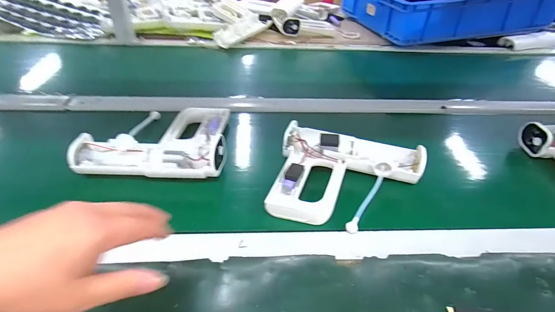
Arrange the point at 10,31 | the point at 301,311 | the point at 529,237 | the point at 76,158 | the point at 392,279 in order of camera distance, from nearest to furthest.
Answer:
the point at 301,311, the point at 392,279, the point at 529,237, the point at 76,158, the point at 10,31

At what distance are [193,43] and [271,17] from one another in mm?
281

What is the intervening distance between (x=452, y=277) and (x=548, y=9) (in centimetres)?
106.1

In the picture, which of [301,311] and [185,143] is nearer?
[301,311]

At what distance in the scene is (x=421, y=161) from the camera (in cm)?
46.9

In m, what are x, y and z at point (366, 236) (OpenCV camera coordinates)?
(0.133, 0.120, 0.470)

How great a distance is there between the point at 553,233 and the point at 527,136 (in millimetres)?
215

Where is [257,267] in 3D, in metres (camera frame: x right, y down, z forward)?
(-0.023, 0.124, 0.353)

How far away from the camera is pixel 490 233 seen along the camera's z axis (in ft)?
1.38

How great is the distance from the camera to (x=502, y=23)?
38.28 inches

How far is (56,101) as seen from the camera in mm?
629

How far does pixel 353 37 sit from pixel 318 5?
0.23 metres

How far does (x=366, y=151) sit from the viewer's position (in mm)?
502

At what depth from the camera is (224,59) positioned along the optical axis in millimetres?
936

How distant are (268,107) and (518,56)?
0.85 metres

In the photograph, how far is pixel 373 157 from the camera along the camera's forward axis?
1.608 feet

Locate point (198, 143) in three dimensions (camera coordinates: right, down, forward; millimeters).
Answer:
(-130, -20, 519)

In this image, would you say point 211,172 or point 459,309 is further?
point 211,172

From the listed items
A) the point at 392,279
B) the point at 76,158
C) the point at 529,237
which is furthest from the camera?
the point at 76,158

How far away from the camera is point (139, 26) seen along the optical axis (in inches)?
36.33

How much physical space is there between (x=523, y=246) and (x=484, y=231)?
4.4 cm

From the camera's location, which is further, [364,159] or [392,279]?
[364,159]

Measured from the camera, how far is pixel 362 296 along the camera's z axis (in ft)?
1.13
